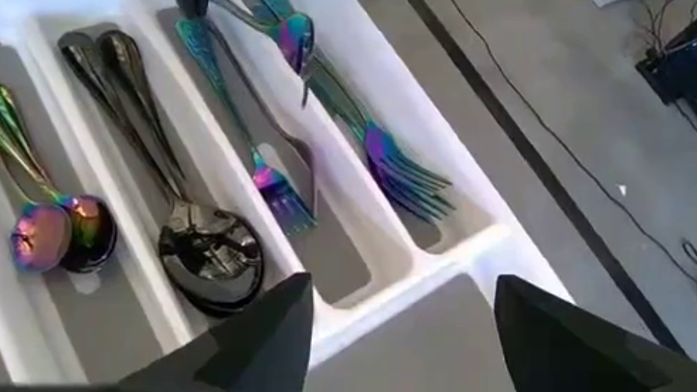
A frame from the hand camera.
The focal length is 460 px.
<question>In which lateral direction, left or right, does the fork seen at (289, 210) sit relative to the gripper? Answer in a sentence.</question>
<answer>In the photo, the fork seen at (289, 210) is found to the left of the gripper.</answer>
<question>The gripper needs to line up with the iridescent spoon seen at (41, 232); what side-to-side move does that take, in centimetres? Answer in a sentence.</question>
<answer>The lateral move that lines the hand up with the iridescent spoon seen at (41, 232) is 17.0cm left.</answer>
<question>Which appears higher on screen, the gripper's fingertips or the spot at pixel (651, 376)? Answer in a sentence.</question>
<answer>In the photo, the gripper's fingertips appear higher than the spot at pixel (651, 376).</answer>
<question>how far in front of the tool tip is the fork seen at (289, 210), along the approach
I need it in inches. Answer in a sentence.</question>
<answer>In the gripper's forward direction, the gap from the tips to the fork seen at (289, 210) measures 6.6in.</answer>
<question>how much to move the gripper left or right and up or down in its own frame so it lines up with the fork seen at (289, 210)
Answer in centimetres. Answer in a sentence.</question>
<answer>Aligning the claw with the fork seen at (289, 210) in gripper coordinates takes 5.6cm left and 4.0cm down.</answer>
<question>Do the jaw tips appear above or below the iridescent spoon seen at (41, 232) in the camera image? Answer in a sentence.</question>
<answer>The jaw tips appear below the iridescent spoon seen at (41, 232) in the camera image.</answer>
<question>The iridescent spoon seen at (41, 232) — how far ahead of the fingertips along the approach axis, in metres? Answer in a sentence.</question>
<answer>The axial distance from the jaws to the iridescent spoon seen at (41, 232) is 0.112m.</answer>
